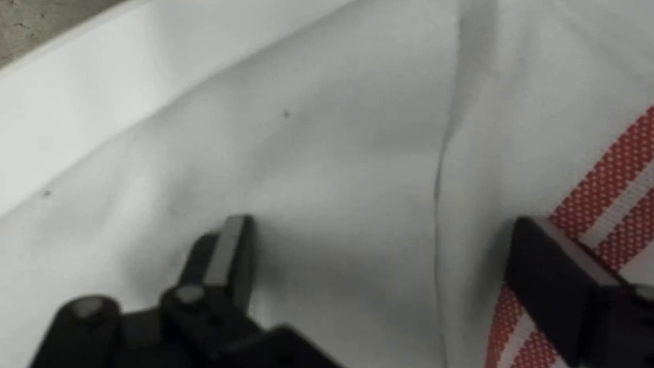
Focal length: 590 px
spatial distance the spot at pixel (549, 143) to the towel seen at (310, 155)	0.061 metres.
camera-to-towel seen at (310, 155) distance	0.153 metres.
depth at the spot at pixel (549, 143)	0.156 metres.
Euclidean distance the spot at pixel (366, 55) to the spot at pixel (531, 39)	0.040 metres.
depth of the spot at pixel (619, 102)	0.154 metres.
